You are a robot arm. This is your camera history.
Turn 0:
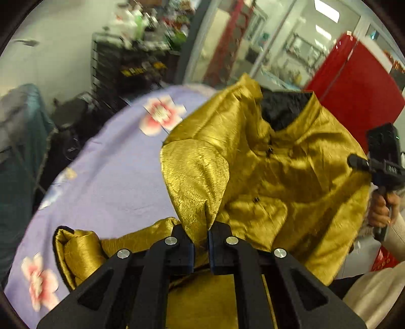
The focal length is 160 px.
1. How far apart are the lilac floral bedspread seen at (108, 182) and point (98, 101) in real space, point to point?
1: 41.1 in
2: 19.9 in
1
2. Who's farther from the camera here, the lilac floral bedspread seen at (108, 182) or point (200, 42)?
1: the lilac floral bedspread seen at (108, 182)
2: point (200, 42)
2
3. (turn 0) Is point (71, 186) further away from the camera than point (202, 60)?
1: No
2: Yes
1
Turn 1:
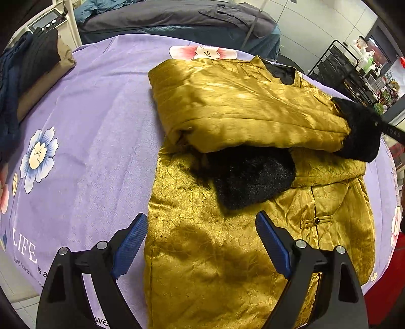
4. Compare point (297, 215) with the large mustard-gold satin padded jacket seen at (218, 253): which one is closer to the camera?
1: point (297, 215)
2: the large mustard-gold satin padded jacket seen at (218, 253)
2
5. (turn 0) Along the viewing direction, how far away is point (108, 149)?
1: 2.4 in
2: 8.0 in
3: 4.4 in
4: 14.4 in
4
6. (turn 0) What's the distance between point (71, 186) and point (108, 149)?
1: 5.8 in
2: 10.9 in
1
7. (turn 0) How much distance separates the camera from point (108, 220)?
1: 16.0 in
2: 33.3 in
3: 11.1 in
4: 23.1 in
3
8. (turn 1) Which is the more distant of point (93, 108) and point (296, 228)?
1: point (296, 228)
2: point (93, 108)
2
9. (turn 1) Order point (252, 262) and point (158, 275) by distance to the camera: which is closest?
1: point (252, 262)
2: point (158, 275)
2
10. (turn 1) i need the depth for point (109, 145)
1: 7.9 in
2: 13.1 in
1
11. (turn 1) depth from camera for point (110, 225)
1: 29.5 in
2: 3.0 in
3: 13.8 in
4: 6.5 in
4
